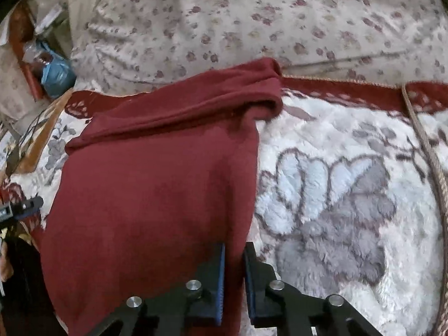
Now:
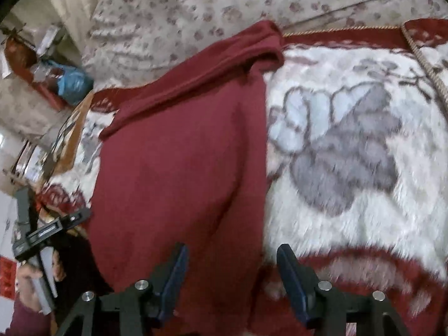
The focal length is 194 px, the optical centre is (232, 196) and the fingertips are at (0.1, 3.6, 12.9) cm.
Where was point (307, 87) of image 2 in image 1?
[304, 151]
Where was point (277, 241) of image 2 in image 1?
[254, 331]
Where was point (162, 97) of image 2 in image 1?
[138, 123]
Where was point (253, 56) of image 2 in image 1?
[251, 100]
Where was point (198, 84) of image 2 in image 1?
[184, 118]
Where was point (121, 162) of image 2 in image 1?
[83, 185]
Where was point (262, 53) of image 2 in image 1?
[261, 99]
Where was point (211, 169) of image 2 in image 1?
[186, 232]
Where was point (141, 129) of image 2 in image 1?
[111, 154]
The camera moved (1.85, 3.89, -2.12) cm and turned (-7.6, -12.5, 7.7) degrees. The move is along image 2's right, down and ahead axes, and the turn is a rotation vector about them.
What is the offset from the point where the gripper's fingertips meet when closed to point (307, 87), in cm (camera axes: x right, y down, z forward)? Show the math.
Match in image 1: (304, 151)
Lens distortion: too large to triangulate
Depth by eye ≈ 17.6 cm
Right of the camera ≈ 8.3 cm
Down from the camera ≈ -12.0 cm
From the fingertips = (right, down, depth) − fingertips = (8.3, -12.0, 17.6) − (0.1, 3.6, 12.9) = (8.2, -15.6, 4.7) cm
Between the fingers? no
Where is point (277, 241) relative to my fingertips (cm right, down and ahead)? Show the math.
Match in image 1: (254, 331)
Lens distortion: too large to triangulate
Depth by eye ≈ 13.2 cm
Right of the camera ≈ 3.2 cm
Down from the camera ≈ 3.2 cm
From the fingertips = (right, down, depth) − fingertips = (3.2, 3.2, 13.2) − (0.1, 3.6, 12.9) = (3.1, -0.4, 0.3) cm
Between the fingers? maybe
